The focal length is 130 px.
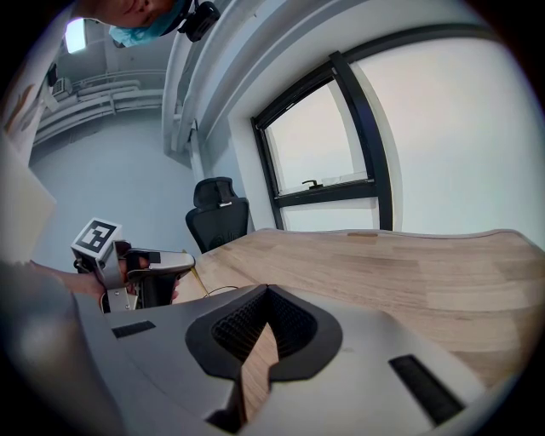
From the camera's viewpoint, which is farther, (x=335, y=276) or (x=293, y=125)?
(x=293, y=125)

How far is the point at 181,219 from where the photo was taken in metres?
1.45

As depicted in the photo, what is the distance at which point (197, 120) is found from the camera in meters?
1.13

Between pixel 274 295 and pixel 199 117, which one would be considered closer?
pixel 274 295

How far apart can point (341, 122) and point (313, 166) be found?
0.35 m

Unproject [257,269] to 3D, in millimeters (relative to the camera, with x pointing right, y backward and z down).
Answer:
(-45, -401, 164)

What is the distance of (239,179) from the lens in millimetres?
1009

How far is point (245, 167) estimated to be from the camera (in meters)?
1.01

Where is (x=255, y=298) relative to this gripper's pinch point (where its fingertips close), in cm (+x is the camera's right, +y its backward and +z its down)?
(-0.5, 1.9, 0.7)

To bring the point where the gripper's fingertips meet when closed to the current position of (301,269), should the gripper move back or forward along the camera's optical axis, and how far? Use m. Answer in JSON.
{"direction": "forward", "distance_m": 0.240}

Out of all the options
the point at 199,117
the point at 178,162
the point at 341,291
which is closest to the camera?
the point at 341,291

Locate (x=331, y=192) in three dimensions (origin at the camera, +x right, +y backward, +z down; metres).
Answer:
(0.392, -0.784, -0.177)

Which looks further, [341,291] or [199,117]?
[199,117]

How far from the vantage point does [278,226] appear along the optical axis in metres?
1.19

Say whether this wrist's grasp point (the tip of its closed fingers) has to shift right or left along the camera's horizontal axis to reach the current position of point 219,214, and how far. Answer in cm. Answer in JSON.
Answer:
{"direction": "left", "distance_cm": 33.1}

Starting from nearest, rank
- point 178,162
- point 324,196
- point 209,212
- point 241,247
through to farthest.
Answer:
point 241,247 < point 209,212 < point 324,196 < point 178,162

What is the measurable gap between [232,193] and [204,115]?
3.219ft

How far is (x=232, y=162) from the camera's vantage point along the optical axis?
1038 mm

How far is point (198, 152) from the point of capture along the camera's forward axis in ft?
4.04

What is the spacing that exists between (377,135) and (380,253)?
1.881ft

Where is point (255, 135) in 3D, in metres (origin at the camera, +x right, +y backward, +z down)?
(-0.143, -1.058, -0.768)

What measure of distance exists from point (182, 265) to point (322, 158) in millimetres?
940

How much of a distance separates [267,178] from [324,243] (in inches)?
33.11

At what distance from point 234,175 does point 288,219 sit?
0.62 metres

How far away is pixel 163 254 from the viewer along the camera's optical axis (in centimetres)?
16.3

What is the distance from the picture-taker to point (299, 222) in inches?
43.46

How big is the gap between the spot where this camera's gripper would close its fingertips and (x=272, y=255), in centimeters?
37.6
